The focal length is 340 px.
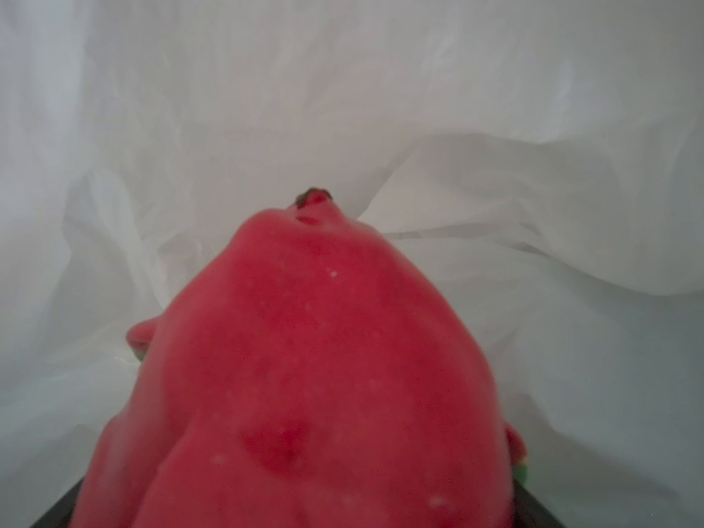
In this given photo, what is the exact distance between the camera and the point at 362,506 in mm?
59

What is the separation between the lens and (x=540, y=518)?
69mm

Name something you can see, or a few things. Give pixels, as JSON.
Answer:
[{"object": "pink-red dragon fruit", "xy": [305, 397]}]

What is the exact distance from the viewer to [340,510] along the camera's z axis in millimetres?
57

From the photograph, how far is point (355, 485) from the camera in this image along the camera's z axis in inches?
2.37

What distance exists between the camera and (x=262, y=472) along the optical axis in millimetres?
57

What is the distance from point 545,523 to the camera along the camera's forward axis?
6.8 cm
